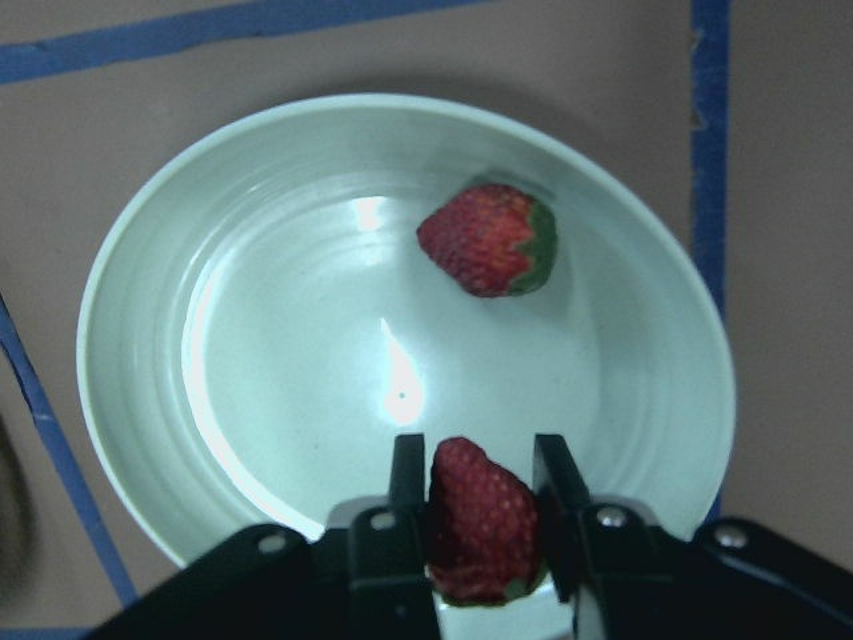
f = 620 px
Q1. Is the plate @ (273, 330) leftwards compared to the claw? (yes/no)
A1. Yes.

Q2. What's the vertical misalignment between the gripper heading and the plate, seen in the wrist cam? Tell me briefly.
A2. Roughly 25 mm up.

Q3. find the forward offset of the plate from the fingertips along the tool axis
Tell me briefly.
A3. 49 mm forward.

